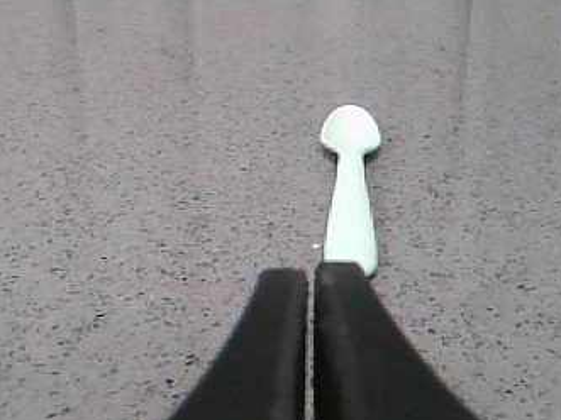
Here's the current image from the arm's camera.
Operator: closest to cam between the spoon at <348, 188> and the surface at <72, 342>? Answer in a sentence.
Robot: Of the spoon at <348, 188> and the surface at <72, 342>, the lower depth value goes to the surface at <72, 342>.
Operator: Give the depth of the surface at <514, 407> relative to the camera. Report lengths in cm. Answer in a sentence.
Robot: The distance between the lens and the surface at <514, 407> is 28.4 cm.
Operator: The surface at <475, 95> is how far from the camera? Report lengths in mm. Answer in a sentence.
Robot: The surface at <475, 95> appears at a camera distance of 534 mm.
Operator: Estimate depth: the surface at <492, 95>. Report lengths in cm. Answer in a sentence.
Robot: The range from the camera to the surface at <492, 95> is 53.4 cm.
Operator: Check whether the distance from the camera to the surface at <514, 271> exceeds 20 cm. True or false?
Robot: True.
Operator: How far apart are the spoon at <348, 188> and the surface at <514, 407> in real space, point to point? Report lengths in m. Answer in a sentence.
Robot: The distance separating the spoon at <348, 188> and the surface at <514, 407> is roughly 0.139 m.
